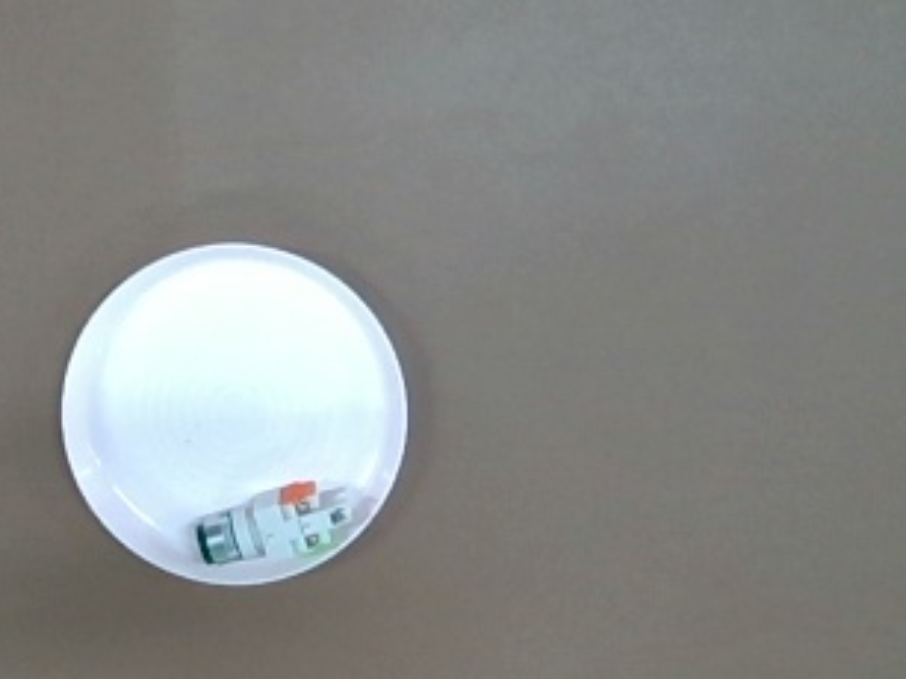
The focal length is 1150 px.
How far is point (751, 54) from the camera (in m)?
0.596
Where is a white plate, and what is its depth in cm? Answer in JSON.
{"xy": [234, 373], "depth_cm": 62.0}
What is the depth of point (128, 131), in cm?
61.1
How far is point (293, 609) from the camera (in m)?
0.643
